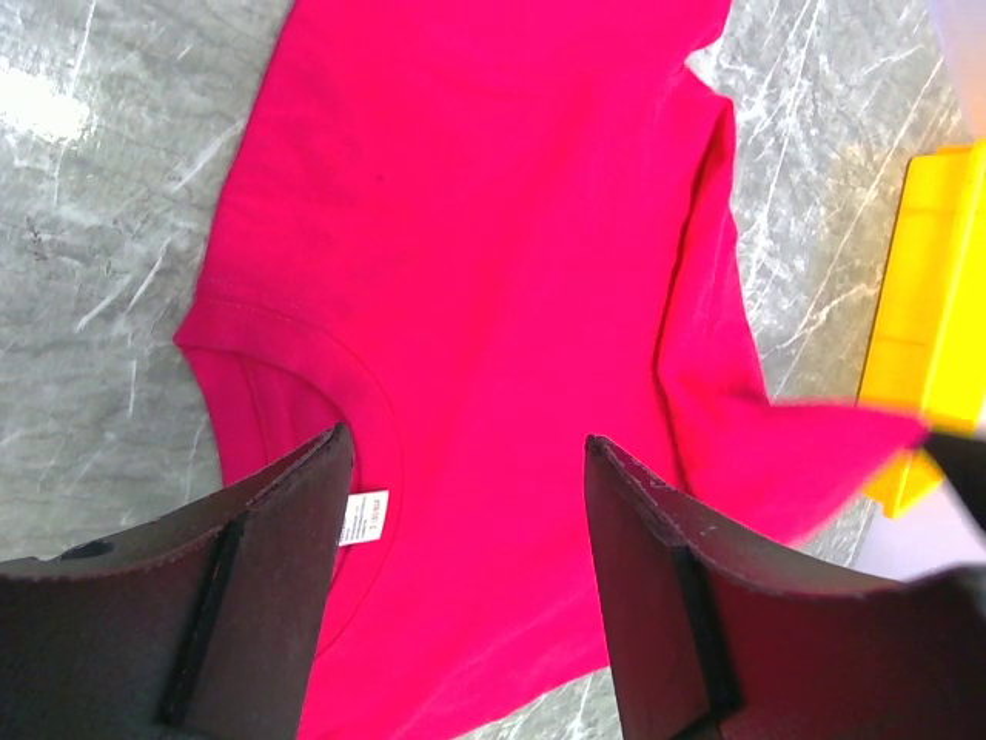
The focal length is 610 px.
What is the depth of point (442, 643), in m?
0.32
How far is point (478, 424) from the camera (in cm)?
30.2
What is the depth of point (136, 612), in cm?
6.1
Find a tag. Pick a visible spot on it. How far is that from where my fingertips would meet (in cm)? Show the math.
Where the fingertips would meet: at (466, 445), depth ≈ 14.9 cm
Tag: at (364, 520), depth ≈ 27.3 cm
Ahead = object depth − fingertip depth = 27.3 − 14.9 = 12.4 cm
Right of the fingertips ≈ -5.1 cm
Down from the fingertips ≈ 4.9 cm
Total distance = √(ahead² + right² + down²) = √(12.4² + (-5.1)² + 4.9²) = 14.3 cm
